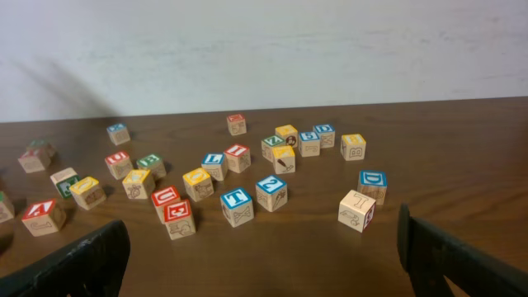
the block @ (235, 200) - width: 3.6 centimeters
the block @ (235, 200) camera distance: 31.8 centimeters
